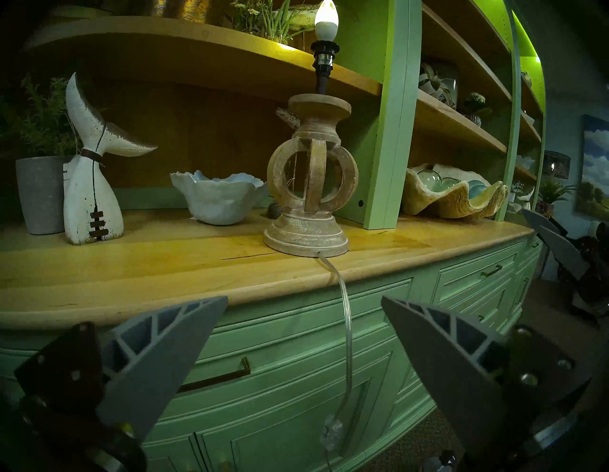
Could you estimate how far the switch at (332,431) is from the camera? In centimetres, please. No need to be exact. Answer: 33 cm.
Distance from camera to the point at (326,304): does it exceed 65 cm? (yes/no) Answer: No.
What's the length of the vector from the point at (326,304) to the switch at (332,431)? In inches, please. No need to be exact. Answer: 8 in.
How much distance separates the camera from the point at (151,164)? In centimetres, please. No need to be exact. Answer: 51 cm.
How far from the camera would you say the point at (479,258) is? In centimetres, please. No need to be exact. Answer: 61 cm.
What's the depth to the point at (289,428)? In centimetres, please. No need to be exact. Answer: 38 cm.
